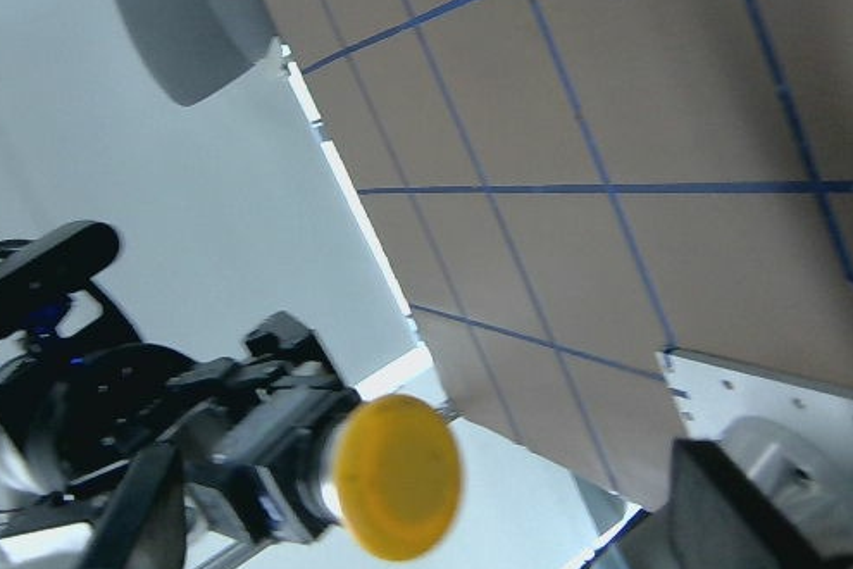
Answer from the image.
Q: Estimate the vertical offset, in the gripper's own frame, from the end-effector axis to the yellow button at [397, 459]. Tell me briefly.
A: Move the gripper 4.8 centimeters down.
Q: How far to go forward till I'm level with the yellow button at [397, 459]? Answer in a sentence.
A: The approach depth from the fingertips to the yellow button at [397, 459] is about 10.0 centimeters.
